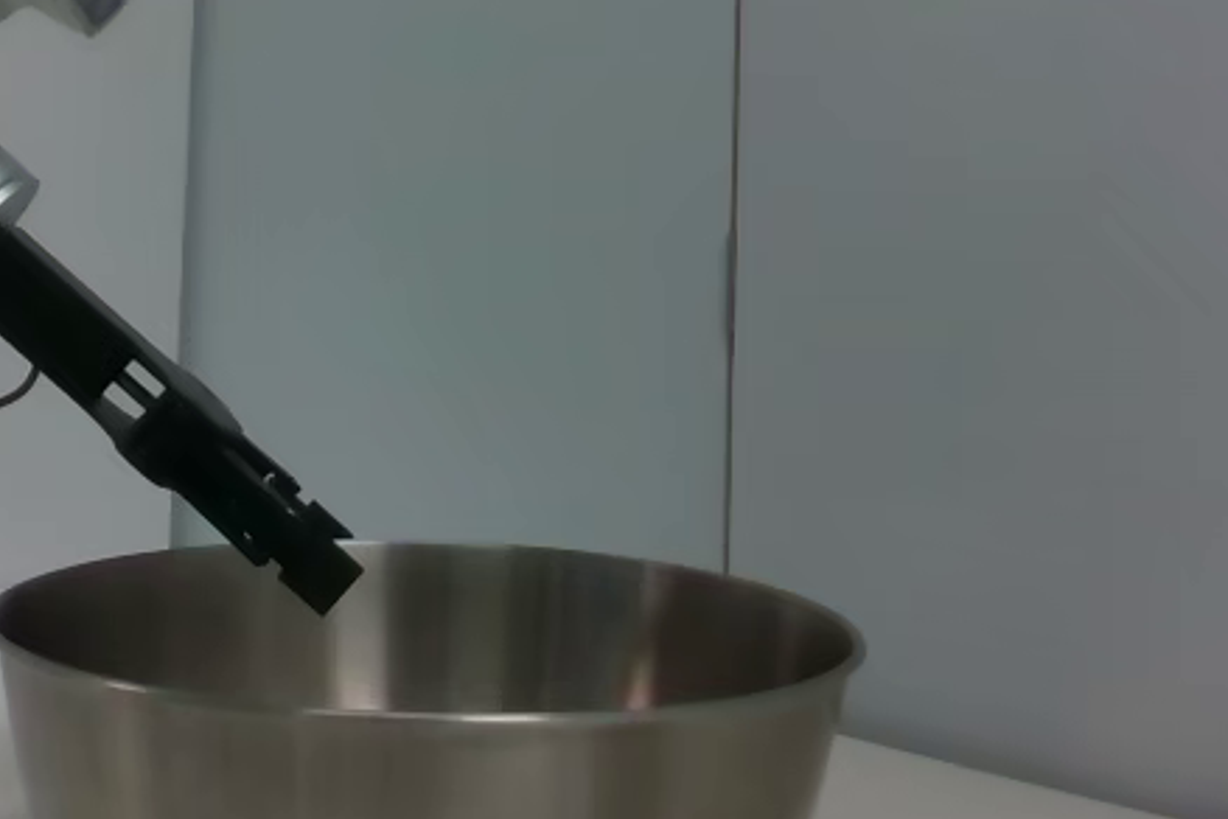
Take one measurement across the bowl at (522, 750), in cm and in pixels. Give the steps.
Real size ~ 18.8 cm
Edges: (15, 746), (828, 746)
Size in the image = 828 - 15 = 813 px
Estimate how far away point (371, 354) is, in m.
0.910
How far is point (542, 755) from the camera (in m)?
0.344
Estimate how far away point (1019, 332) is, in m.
0.637
